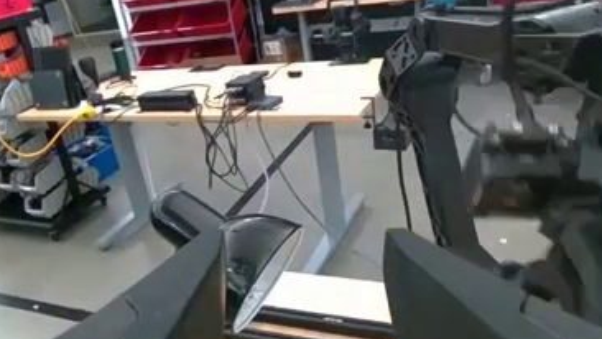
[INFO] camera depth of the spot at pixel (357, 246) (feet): 8.3
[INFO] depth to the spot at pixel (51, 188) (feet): 9.8
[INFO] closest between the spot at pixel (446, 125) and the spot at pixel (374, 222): spot at pixel (446, 125)
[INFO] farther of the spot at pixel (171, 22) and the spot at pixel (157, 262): spot at pixel (171, 22)
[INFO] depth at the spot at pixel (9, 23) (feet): 8.4
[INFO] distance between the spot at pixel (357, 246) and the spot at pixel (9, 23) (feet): 6.7
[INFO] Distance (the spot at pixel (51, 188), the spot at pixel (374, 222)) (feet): 6.0
